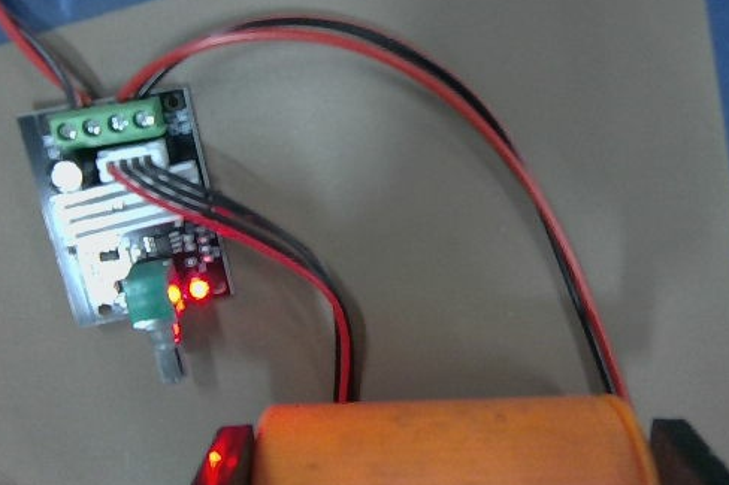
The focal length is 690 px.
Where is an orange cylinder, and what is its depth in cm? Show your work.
Position in the image: (501, 472)
Edges: (253, 473), (655, 473)
Apparent size = 655 − 253 = 402 px
Physical size ≈ 7.3 cm
Distance from the camera = focal length × physical size / apparent size = 690 × 7.3 / 402 = 12.5 cm
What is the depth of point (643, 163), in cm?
16.2
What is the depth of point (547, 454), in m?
0.132
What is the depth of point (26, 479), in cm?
17.7
